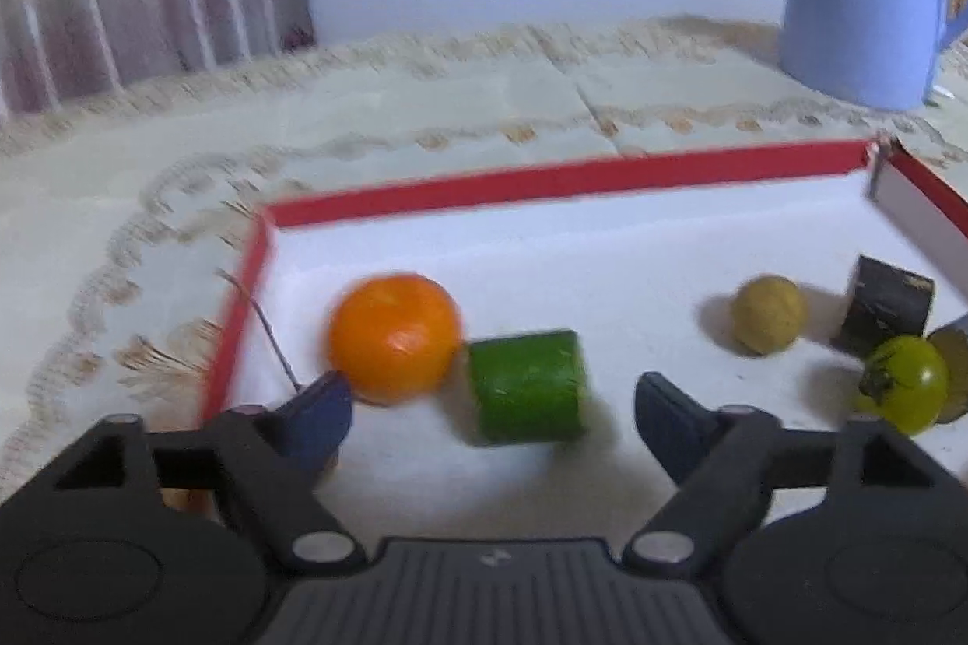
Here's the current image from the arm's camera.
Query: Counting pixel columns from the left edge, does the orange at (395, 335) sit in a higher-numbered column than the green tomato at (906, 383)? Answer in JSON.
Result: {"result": "no"}
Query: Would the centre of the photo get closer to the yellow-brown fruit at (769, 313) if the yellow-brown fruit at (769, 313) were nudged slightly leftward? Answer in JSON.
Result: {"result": "yes"}
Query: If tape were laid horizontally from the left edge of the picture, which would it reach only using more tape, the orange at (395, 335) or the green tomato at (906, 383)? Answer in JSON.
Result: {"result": "the green tomato"}
